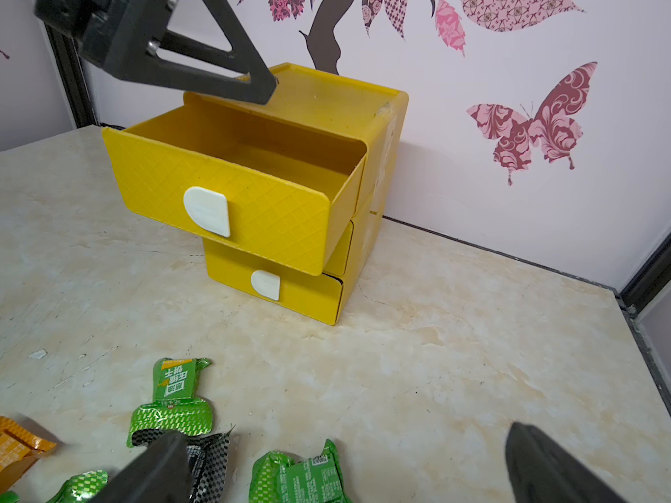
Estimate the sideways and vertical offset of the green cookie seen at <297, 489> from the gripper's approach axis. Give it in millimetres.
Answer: left: 44 mm, down: 190 mm
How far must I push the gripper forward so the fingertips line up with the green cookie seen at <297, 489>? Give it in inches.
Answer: 3.9 in
